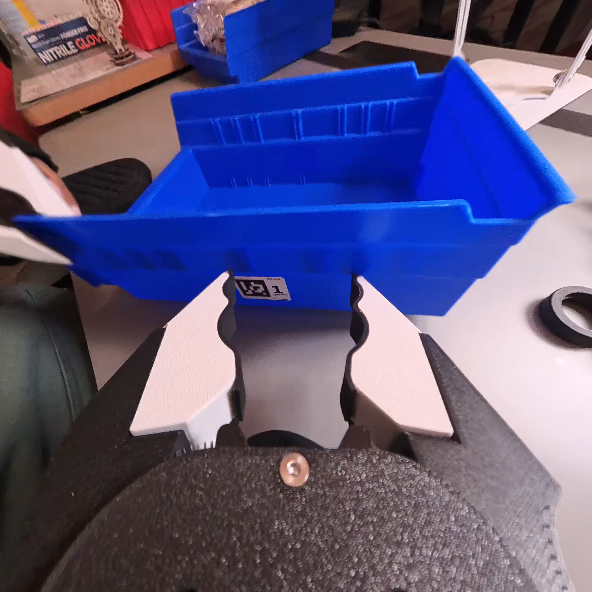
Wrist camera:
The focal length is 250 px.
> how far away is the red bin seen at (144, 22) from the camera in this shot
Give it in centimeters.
Maybe 57.0 centimeters.
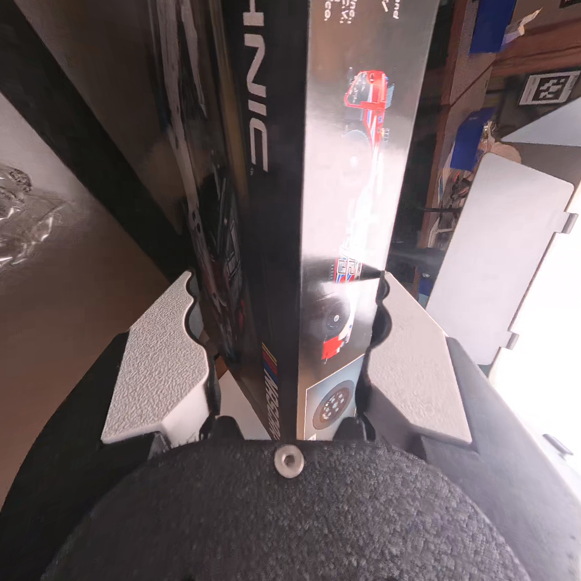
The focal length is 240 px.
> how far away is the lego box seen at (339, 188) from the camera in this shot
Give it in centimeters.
Maybe 9.7 centimeters.
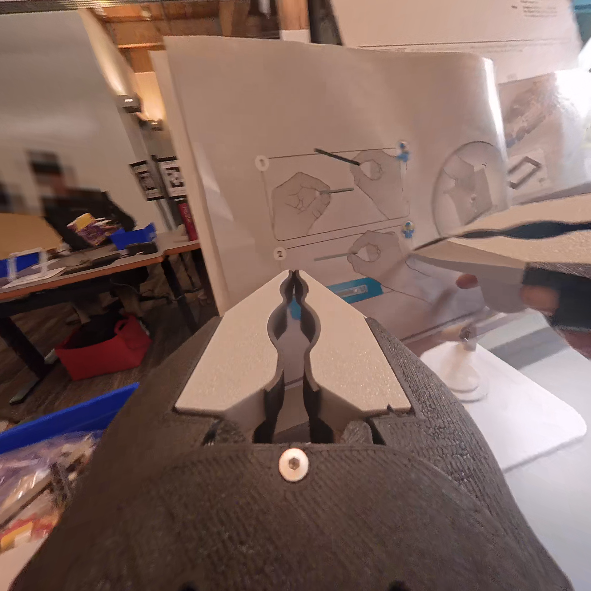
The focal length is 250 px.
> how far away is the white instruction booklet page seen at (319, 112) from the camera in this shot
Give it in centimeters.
Maybe 14.9 centimeters.
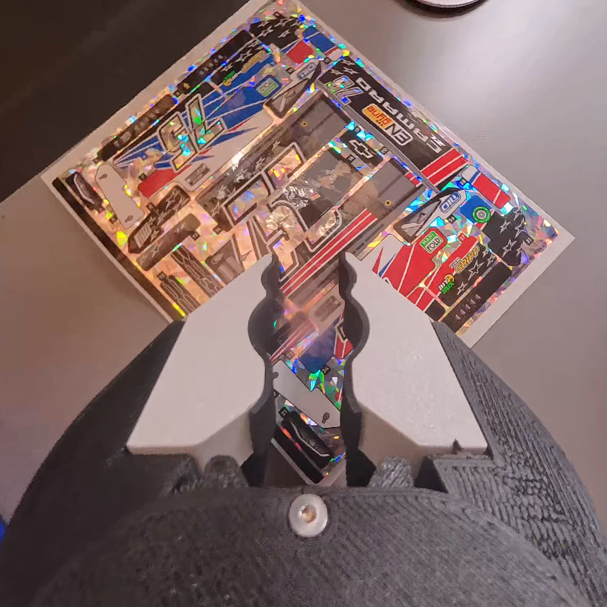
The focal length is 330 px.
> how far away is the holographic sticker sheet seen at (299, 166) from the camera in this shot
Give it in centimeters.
Maybe 16.1 centimeters.
